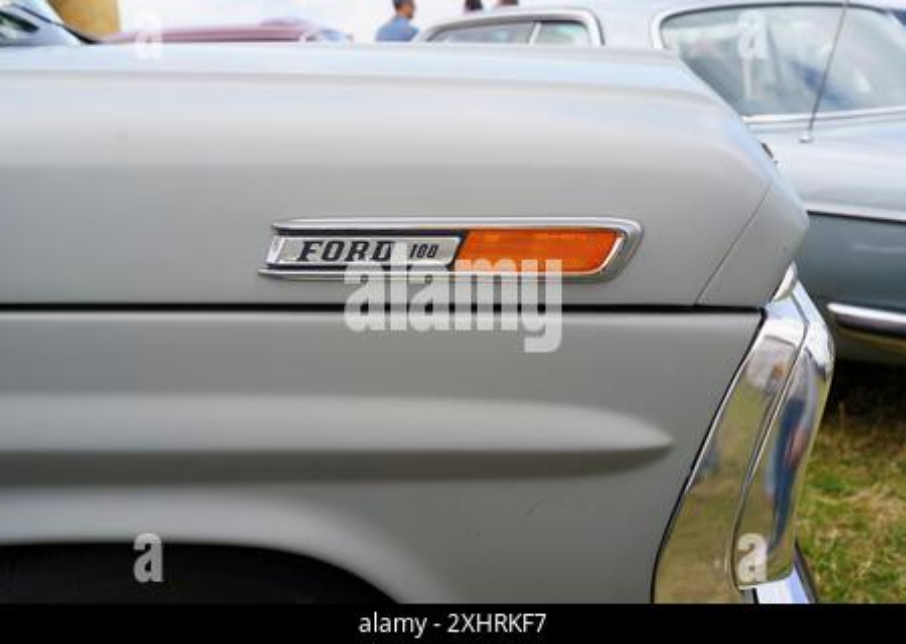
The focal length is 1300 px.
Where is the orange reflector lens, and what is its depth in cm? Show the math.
Position in the image: (540, 250)
Edges: (460, 250), (617, 246)
Size in pixels = √((617 - 460)² + (250 - 246)²) = 157 px
Actual size ≈ 12.4 cm
Depth = focal length · actual size / size in pixels = 1300 · 12.4 / 157 = 102.7 cm
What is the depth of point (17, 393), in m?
1.02
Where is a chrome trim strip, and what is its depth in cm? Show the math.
Position in the image: (456, 226)
Edges: (274, 242), (641, 238)
Size in pixels = √((641 - 274)² + (242 - 238)²) = 367 px
Actual size ≈ 28.7 cm
Depth = focal length · actual size / size in pixels = 1300 · 28.7 / 367 = 101.7 cm
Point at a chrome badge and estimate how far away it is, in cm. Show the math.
Position in the image: (449, 246)
Edges: (268, 250), (639, 238)
Size in pixels = √((639 - 268)² + (250 - 238)²) = 371 px
Actual size ≈ 29.0 cm
Depth = focal length · actual size / size in pixels = 1300 · 29.0 / 371 = 101.6 cm
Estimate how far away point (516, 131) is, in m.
1.04
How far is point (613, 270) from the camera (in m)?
1.03
